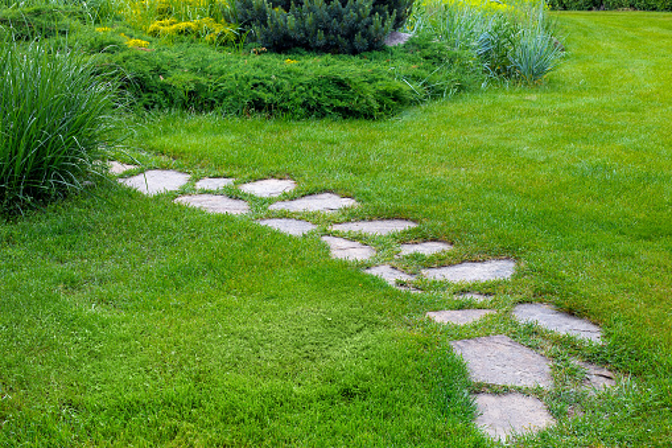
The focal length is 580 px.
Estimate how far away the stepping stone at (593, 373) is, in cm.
244.1
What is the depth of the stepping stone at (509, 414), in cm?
221.3
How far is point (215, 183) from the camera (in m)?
4.676
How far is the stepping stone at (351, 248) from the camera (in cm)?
357.2
